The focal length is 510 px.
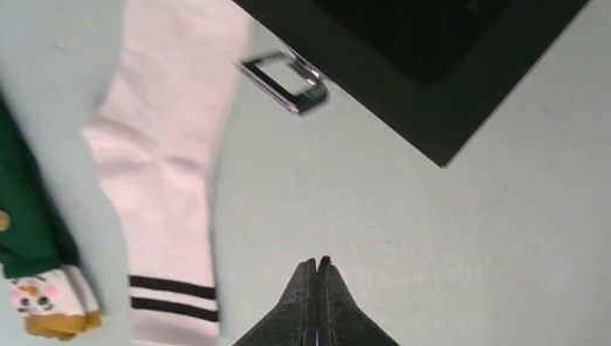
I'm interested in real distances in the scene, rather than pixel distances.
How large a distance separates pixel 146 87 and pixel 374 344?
0.896ft

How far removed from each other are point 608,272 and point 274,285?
19.6 cm

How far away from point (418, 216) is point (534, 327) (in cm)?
9.0

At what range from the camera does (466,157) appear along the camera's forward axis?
26.5cm

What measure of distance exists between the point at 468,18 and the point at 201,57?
0.596 feet

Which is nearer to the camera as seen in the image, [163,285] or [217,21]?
[217,21]

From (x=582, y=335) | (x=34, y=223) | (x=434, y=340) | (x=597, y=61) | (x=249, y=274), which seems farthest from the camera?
(x=34, y=223)

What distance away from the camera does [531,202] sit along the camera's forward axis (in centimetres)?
25.8

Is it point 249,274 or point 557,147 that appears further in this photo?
point 249,274

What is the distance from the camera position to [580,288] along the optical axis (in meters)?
0.26

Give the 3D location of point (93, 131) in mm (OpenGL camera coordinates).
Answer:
(-136, 26, -335)

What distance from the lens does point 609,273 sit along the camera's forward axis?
9.91 inches

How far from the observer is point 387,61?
0.567 feet

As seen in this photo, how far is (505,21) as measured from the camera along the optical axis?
0.16 m

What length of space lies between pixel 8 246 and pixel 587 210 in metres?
0.41

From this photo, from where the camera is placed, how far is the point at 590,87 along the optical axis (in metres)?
0.23

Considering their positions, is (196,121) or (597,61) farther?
(196,121)

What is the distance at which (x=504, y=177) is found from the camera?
26.0 cm

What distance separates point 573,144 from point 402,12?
0.13 metres

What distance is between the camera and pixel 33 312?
1.330ft

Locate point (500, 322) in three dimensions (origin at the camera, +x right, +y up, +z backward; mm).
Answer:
(112, -86, -281)

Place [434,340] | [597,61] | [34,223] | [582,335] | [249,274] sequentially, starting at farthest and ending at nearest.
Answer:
[34,223] > [249,274] > [434,340] > [582,335] > [597,61]

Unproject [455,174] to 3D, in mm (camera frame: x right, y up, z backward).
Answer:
(80, -1, -269)
